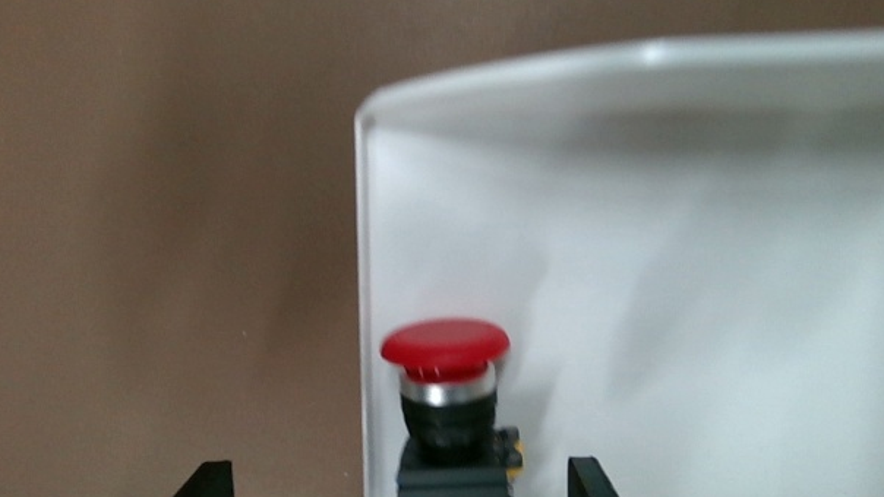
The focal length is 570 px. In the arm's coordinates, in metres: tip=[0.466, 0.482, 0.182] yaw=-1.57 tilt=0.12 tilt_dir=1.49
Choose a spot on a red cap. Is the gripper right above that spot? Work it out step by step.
Red cap: at (439, 348)
Where the gripper would land: (426, 400)
Error right in the picture ≈ 0.005 m
Error up in the picture ≈ 0.020 m
Picture right, in the arm's axes = (cos(yaw), sin(yaw)) = (cos(-1.57), sin(-1.57)) = (0.001, -1.000)
Picture up, in the arm's axes = (-sin(yaw), cos(yaw)) = (1.000, 0.001)
Move = error right × picture right + error up × picture up = 0.005 × (0.001, -1.000) + 0.020 × (1.000, 0.001) = (0.020, -0.005) m
Target = tip + move = (0.466, 0.482) + (0.020, -0.005) = (0.486, 0.477) m
Length of the move = √(0.020² + (-0.005)²) = 0.021 m
Lined up (within 0.02 m)? 0.021 ≥ 0.02, so no
